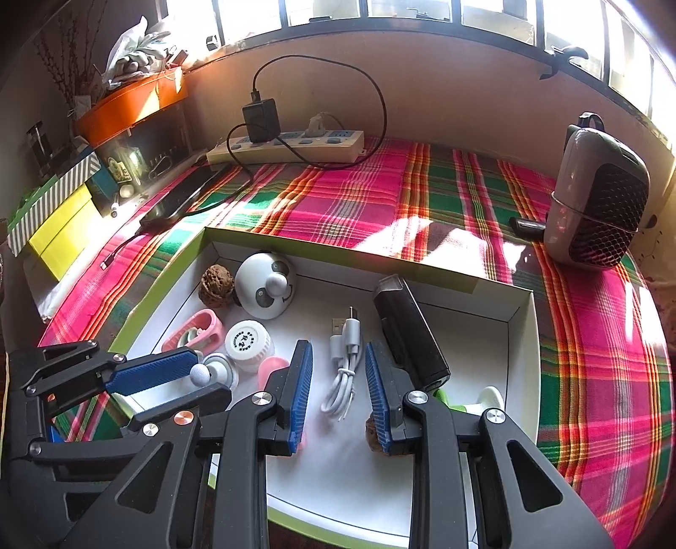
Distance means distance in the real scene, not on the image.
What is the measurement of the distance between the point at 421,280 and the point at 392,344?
4.3cm

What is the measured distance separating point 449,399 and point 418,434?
2.86 inches

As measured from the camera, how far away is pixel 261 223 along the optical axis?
241 millimetres

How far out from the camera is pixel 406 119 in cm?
34.8

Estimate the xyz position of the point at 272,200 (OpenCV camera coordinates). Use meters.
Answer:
(-0.068, -0.088, 0.263)

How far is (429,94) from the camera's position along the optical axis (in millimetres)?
303

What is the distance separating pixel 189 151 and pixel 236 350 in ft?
1.741

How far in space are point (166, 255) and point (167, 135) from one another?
0.352m

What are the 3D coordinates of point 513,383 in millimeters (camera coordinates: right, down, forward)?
(102, 58, 117)

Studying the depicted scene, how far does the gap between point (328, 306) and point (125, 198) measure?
1.617 ft

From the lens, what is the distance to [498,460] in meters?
0.046

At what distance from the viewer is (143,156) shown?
35.1cm

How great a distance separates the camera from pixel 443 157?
326mm

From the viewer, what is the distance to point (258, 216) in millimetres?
249

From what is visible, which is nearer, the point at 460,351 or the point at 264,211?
the point at 460,351

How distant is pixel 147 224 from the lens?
26.5 cm

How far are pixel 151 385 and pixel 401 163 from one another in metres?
0.350

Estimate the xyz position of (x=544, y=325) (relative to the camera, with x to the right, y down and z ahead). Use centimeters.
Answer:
(15.4, 3.1, 14.5)

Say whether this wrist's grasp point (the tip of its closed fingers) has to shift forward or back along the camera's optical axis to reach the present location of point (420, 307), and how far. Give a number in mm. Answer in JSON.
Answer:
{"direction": "forward", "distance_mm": 34}

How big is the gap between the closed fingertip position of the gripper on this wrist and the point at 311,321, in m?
0.041

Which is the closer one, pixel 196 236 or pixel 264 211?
pixel 196 236

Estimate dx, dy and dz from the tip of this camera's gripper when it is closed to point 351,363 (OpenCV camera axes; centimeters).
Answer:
(0.7, 0.8, 0.9)

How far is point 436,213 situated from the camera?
23.3cm

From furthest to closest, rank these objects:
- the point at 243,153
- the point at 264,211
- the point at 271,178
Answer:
the point at 243,153
the point at 271,178
the point at 264,211

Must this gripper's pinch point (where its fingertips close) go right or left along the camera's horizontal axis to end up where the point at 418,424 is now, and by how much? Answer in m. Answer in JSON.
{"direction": "right", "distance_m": 0.024}

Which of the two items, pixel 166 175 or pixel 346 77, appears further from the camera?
pixel 166 175

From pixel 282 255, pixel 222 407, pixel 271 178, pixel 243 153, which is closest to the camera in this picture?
pixel 222 407
